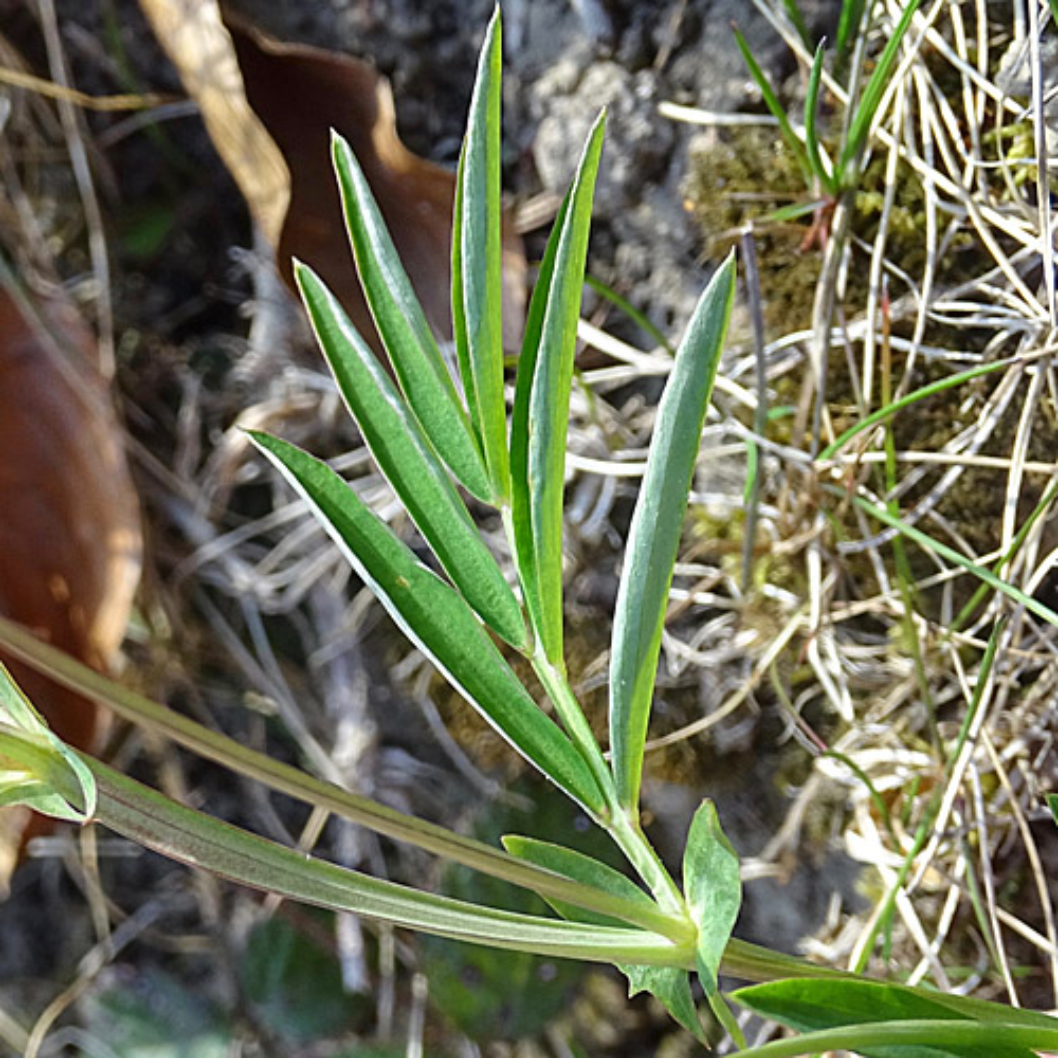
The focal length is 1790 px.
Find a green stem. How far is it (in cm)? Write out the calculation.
Location: (348, 883)
Opposite edges: (49, 775), (678, 965)
Apparent span = sqrt((678 - 49)^2 + (965 - 775)^2) = 657 px
Physical span: about 3.9 cm
Distance = focal length * physical span / apparent span = 1790 * 3.9 / 657 = 10.6 cm
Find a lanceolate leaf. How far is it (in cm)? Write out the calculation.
Location: (661, 532)
Opposite edges: (623, 803), (733, 257)
Apparent span = sqrt((733 - 623)^2 + (803 - 257)^2) = 557 px
Physical span: about 3.7 cm
Distance = focal length * physical span / apparent span = 1790 * 3.7 / 557 = 11.9 cm
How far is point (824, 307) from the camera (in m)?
0.156
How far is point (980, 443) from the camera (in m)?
0.155
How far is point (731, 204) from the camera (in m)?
0.166
